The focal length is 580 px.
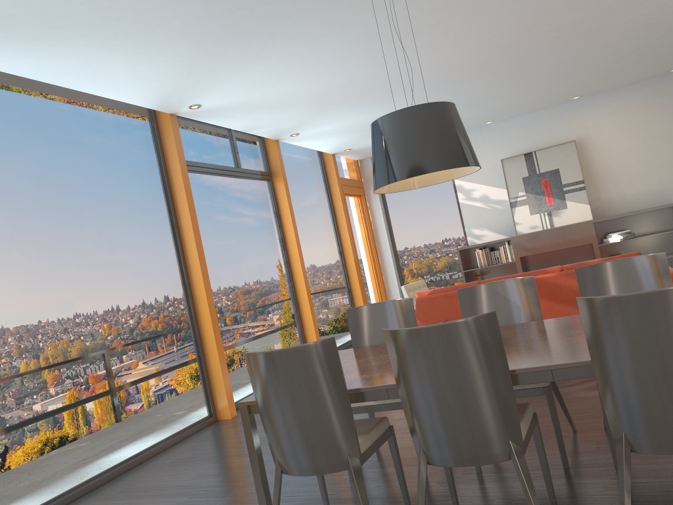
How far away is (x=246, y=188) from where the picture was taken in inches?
292

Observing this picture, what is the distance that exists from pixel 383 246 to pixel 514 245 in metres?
2.46

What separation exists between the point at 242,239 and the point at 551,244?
16.5ft

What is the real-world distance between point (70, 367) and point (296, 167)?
5094 millimetres

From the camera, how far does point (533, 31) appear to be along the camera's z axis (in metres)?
5.77

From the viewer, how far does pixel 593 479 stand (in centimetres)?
281

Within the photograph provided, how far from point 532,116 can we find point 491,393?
857 cm

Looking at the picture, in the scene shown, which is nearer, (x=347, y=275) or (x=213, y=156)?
(x=213, y=156)

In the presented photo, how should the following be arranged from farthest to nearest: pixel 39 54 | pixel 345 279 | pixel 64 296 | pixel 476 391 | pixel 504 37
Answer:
pixel 345 279 > pixel 504 37 > pixel 64 296 > pixel 39 54 > pixel 476 391

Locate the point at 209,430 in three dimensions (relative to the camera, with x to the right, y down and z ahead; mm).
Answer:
(-1199, 1734, 5525)

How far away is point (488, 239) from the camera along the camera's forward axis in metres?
10.2

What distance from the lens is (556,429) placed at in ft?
9.89

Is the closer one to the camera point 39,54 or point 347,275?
point 39,54

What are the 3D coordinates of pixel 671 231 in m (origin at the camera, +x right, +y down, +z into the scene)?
(4.95, -0.24, 8.61)

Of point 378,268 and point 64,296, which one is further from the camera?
point 378,268

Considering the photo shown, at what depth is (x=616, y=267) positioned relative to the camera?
3398 mm

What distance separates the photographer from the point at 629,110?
30.5 feet

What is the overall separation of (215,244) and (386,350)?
3.52 meters

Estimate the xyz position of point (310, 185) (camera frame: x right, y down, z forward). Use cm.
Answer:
(-41, -97, 921)

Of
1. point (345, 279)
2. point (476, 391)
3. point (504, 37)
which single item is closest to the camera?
point (476, 391)

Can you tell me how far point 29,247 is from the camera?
435 centimetres

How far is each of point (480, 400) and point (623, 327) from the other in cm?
58

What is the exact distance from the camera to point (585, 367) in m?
2.25
